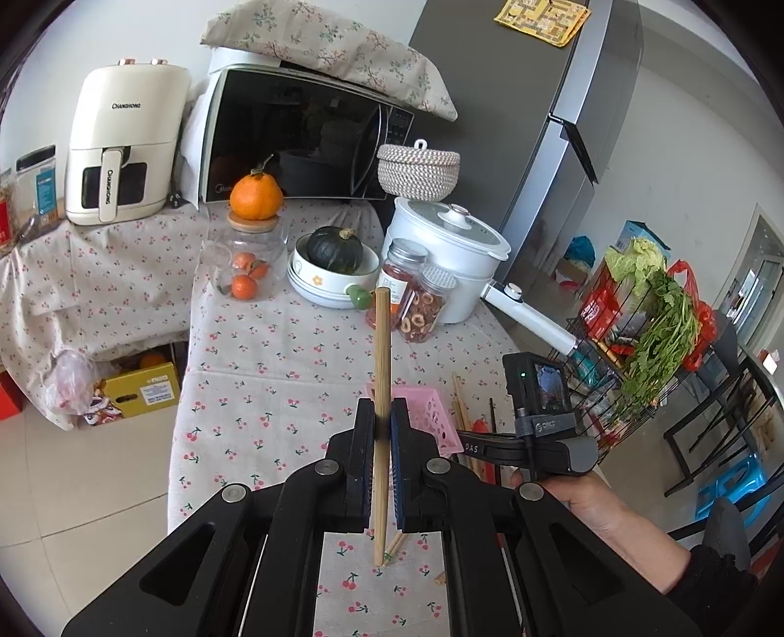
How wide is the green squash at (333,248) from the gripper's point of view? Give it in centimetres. 9.6 centimetres or so.
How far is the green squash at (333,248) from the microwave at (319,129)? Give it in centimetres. Around 26.0 centimetres.
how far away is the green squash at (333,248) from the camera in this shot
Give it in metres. The camera is 0.473 metres from the green squash at (333,248).
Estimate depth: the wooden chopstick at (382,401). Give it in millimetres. Somewhere near 121 millimetres.
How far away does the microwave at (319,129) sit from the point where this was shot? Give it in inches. Roughly 18.9 inches.
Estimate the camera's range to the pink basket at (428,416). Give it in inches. It's about 11.5 inches away.
